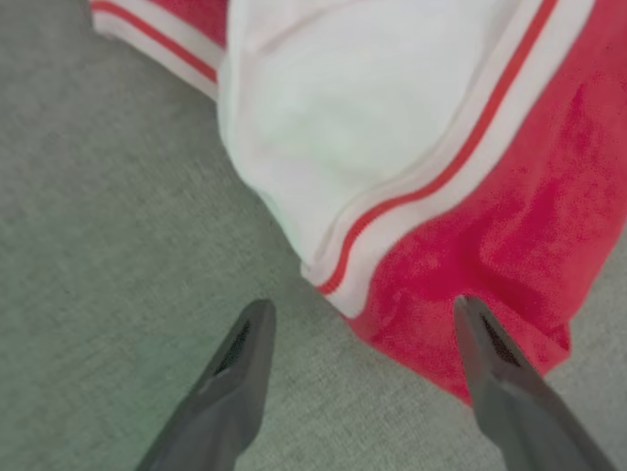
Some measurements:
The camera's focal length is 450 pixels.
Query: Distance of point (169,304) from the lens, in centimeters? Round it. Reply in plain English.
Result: The camera is separated from point (169,304) by 14 cm.
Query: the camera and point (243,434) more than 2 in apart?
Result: Yes.
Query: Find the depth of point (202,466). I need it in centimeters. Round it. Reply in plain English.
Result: In camera coordinates, point (202,466) has a depth of 7 cm.
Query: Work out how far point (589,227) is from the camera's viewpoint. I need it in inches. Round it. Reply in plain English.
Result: Looking through the camera, point (589,227) is about 6 in away.
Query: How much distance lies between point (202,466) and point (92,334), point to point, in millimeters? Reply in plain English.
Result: The distance of point (202,466) from point (92,334) is about 88 mm.
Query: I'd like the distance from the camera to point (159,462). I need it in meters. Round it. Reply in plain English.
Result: The distance between the lens and point (159,462) is 0.07 m.
